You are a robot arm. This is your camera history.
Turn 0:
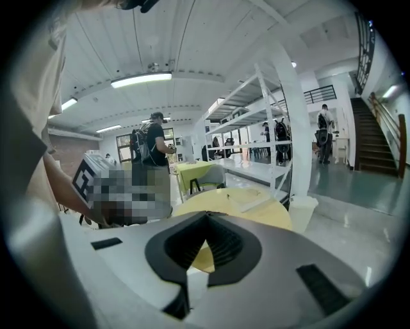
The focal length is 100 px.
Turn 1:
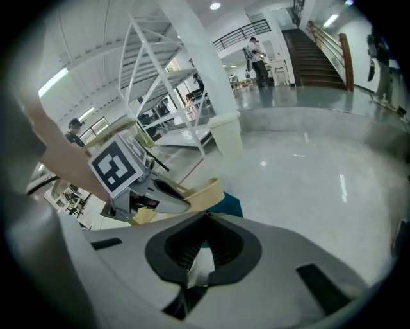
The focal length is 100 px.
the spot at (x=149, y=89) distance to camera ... 1.87 m
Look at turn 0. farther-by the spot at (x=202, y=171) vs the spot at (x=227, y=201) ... 0.94 m
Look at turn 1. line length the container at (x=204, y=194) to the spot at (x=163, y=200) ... 0.09 m
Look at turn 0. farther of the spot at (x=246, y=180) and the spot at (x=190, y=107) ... the spot at (x=190, y=107)
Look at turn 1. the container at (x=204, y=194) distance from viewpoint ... 0.21 m
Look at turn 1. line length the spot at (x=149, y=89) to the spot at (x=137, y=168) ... 2.86 m
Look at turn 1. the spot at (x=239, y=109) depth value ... 1.20 m
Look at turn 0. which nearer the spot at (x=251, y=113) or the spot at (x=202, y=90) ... the spot at (x=251, y=113)
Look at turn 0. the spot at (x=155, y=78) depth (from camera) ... 1.37 m
